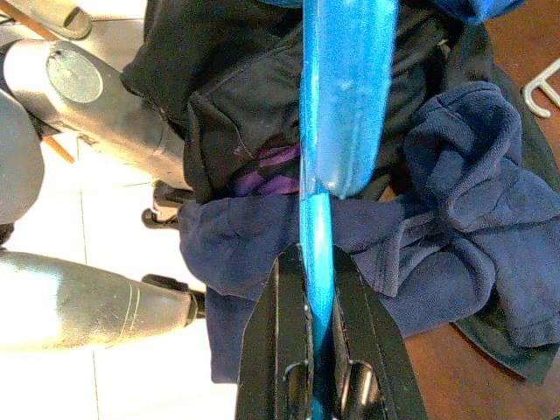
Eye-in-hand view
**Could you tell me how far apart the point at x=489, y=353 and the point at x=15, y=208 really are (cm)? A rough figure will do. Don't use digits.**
Thirty-eight centimetres.

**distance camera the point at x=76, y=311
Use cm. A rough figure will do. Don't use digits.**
Thirty-seven centimetres.

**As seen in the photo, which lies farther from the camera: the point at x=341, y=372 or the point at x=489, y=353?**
The point at x=489, y=353.

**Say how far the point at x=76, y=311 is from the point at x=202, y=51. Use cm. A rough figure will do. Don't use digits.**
Thirty centimetres.

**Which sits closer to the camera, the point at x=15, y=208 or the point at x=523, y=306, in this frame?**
The point at x=523, y=306.

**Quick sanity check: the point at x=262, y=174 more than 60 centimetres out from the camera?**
No.

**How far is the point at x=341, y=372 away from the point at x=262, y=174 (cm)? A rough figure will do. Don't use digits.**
Eighteen centimetres.

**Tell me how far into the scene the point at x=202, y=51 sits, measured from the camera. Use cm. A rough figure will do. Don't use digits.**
Twenty-three centimetres.

